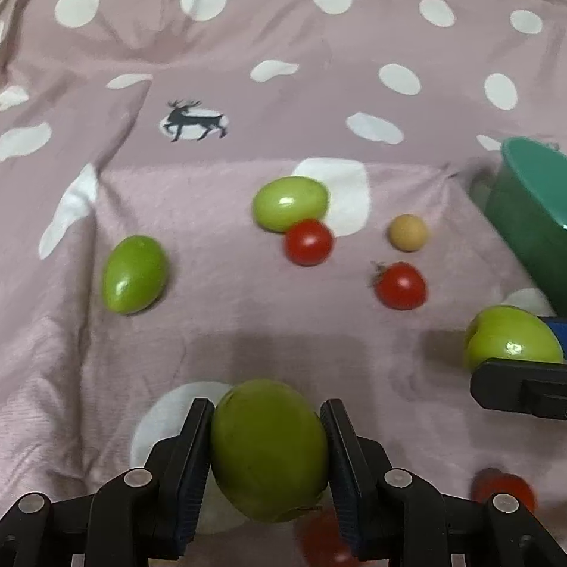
(1) Could you tell me the width of the red tomato?
Solution: about 30 millimeters
(2) Compare the depth of the red tomato and the green fruit near column 270, row 449; which is closer to the camera?
Solution: the green fruit
(3) The small tan fruit near column 408, row 233 — depth?
Solution: about 235 millimeters
(4) Between the red tomato near column 310, row 240 and the small tan fruit near column 408, row 233, what's the distance?
Solution: about 75 millimeters
